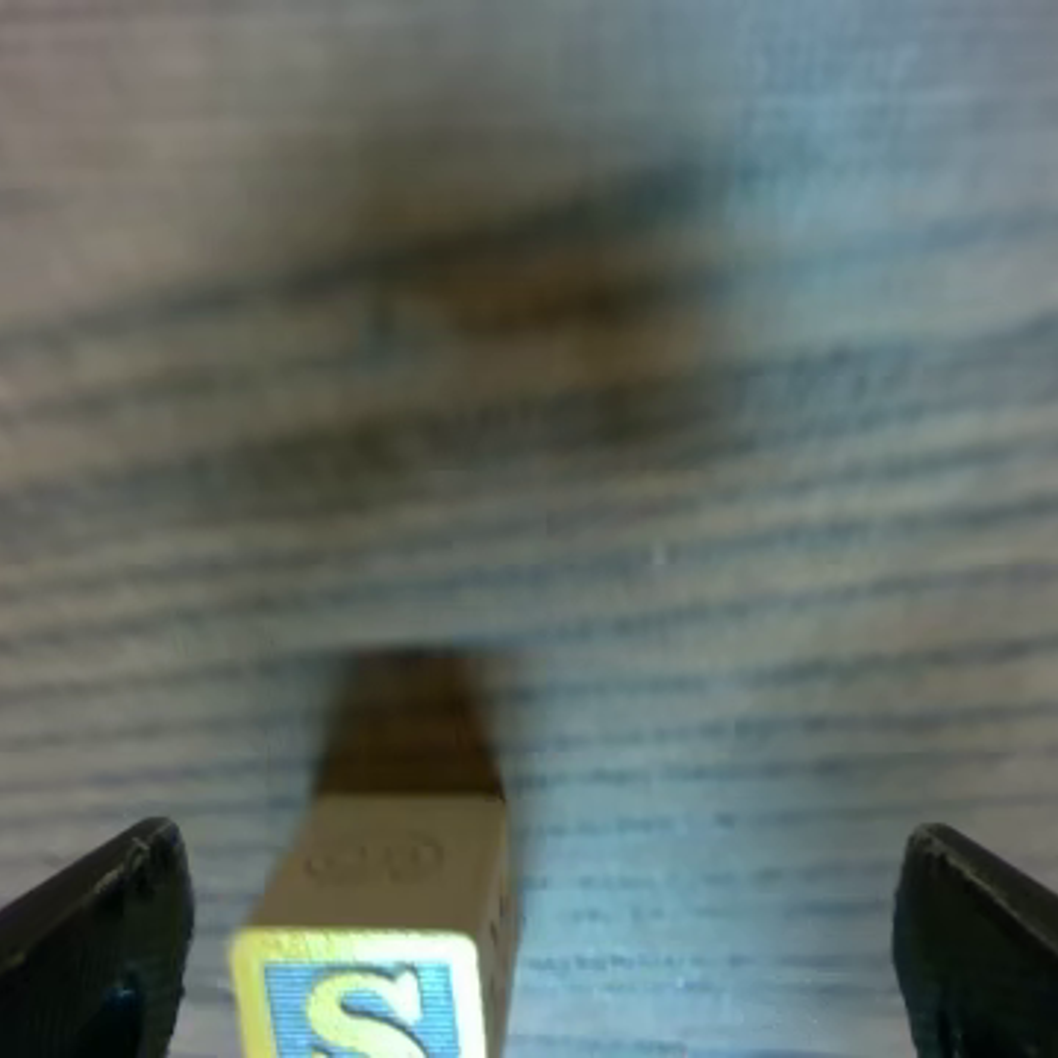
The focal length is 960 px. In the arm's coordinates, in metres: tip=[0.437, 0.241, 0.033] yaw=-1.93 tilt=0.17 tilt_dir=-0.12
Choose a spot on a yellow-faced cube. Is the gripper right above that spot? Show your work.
Yellow-faced cube: pixel (374, 941)
Spot straight below the gripper: (550, 705)
Offset right in the picture ~ -0.019 m
Offset up in the picture ~ -0.015 m
Picture right, in the arm's axes = (cos(yaw), sin(yaw)) = (cos(-1.93), sin(-1.93)) = (-0.352, -0.936)
Picture up, in the arm's axes = (-sin(yaw), cos(yaw)) = (0.936, -0.352)
Move = offset right * picture right + offset up * picture up = -0.019 * (-0.352, -0.936) + (-0.015) * (0.936, -0.352) = (-0.007, 0.023) m
New position = tip + move = (0.437, 0.241) + (-0.007, 0.023) = (0.430, 0.264) m
Distance to move = sqrt((-0.007)**2 + 0.023**2) = 0.024 m
Lined up (within 0.02 m)? 0.024 >= 0.02, so no
